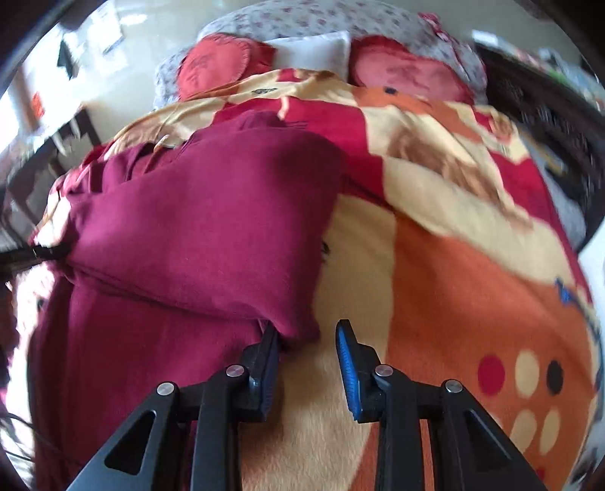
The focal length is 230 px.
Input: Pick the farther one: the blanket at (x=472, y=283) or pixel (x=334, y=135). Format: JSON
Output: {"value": "pixel (x=334, y=135)"}
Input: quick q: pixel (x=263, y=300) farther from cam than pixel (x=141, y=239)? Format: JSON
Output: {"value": false}
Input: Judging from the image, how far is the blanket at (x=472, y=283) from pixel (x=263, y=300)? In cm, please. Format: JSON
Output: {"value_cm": 15.4}
